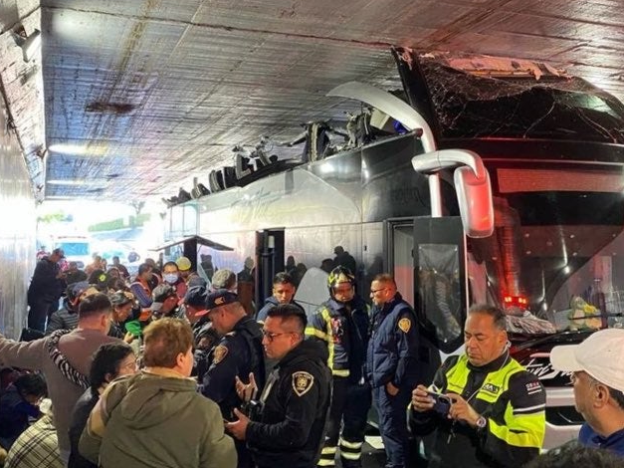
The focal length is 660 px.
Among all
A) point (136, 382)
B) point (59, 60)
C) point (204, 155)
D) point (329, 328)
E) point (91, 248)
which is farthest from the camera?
point (91, 248)

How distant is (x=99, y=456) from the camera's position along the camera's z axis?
294 centimetres

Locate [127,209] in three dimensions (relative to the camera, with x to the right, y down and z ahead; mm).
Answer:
(-10790, -1441, 39218)

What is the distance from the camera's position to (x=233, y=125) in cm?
1097

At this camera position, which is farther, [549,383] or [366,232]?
[366,232]

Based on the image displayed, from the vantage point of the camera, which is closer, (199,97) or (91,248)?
(199,97)

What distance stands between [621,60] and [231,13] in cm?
457

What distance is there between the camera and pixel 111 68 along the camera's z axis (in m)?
7.48

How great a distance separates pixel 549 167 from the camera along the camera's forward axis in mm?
5178

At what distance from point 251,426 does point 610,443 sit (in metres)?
1.92

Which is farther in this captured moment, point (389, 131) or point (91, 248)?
point (91, 248)

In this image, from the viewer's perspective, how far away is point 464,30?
20.0 ft

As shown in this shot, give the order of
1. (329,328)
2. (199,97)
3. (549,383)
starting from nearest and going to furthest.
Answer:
(549,383), (329,328), (199,97)

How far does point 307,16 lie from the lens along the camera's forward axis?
18.8 ft

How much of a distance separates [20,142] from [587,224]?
8415mm

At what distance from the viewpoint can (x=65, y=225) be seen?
45.7 metres

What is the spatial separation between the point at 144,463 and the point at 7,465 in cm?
120

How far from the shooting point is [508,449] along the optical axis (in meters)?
3.13

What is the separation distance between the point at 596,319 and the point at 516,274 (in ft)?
2.42

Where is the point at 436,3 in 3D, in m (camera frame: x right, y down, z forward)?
(1.03, -1.92, 5.38)

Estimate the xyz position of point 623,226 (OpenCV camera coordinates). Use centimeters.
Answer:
(251, -6, 516)

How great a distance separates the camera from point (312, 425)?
11.7ft

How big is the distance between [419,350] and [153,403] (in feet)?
10.2
